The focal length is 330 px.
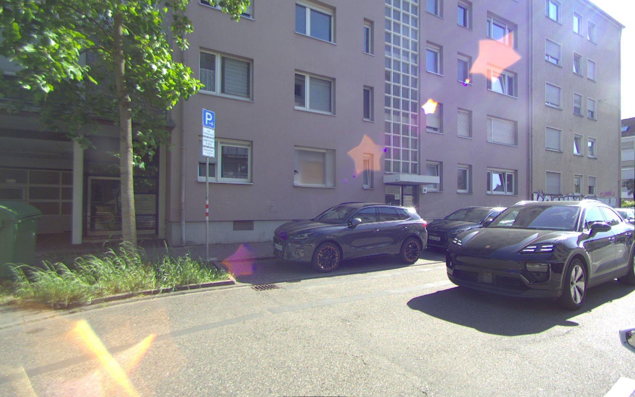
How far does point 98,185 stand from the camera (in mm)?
15177

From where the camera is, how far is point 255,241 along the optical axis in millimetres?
11072

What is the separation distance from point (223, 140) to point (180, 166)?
1.70 metres

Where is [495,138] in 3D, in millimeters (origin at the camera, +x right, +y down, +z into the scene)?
(10069, -3428, 18651)

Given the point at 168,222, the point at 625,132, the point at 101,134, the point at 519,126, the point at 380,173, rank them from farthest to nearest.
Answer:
the point at 625,132
the point at 519,126
the point at 380,173
the point at 101,134
the point at 168,222

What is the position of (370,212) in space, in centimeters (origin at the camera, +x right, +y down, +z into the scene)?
(136, 31, 880)

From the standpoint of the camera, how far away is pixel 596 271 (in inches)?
218

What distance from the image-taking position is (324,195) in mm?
12710

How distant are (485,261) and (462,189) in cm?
1250

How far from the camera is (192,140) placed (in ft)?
33.8

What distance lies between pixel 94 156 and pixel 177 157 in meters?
3.65

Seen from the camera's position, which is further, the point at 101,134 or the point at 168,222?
the point at 101,134

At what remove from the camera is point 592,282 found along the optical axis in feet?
21.0

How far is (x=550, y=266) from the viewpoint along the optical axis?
16.0ft

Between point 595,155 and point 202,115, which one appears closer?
point 202,115

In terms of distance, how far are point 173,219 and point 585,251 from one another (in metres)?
10.0

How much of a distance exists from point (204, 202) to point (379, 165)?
26.2 ft

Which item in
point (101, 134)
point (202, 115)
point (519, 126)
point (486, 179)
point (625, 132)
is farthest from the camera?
point (625, 132)

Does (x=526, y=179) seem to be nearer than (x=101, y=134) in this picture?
No

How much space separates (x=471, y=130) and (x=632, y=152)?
5217 centimetres

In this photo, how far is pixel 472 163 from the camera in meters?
17.3

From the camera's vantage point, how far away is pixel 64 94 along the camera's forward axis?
6.90 metres

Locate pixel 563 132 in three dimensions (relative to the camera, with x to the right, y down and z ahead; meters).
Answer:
(16.59, -4.51, 22.21)
